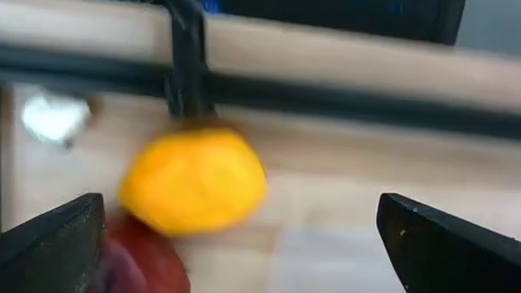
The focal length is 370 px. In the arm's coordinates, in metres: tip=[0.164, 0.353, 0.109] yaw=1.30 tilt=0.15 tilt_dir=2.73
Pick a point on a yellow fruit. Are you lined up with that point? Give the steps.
Yellow fruit: pixel (193, 180)
Where the gripper would land: (231, 159)
Gap right in the image ≈ -0.018 m
Gap up in the image ≈ -0.009 m
Image right, in the arm's axes = (cos(yaw), sin(yaw)) = (cos(1.30), sin(1.30)) = (0.267, 0.964)
Image up, in the arm's axes = (-sin(yaw), cos(yaw)) = (-0.964, 0.267)
Move = gap right · image right + gap up · image up = -0.018 · (0.267, 0.964) + (-0.009) · (-0.964, 0.267) = (0.004, -0.020) m
New position = tip + move = (0.164, 0.353) + (0.004, -0.020) = (0.168, 0.333) m
Distance to move = √(0.004² + (-0.020)²) = 0.02040 m
Lined up (within 0.02 m)? 0.02040 ≥ 0.02, so no
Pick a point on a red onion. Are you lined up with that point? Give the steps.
Red onion: pixel (133, 285)
Where the gripper would land: (231, 159)
Gap right in the image ≈ -0.050 m
Gap up in the image ≈ -0.065 m
Image right, in the arm's axes = (cos(yaw), sin(yaw)) = (cos(1.30), sin(1.30)) = (0.267, 0.964)
Image up, in the arm's axes = (-sin(yaw), cos(yaw)) = (-0.964, 0.267)
Move = gap right · image right + gap up · image up = -0.050 · (0.267, 0.964) + (-0.065) · (-0.964, 0.267) = (0.049, -0.066) m
New position = tip + move = (0.164, 0.353) + (0.049, -0.066) = (0.213, 0.287) m
Distance to move = √(0.049² + (-0.066)²) = 0.082 m
Lined up (within 0.02 m)? 0.082 ≥ 0.02, so no
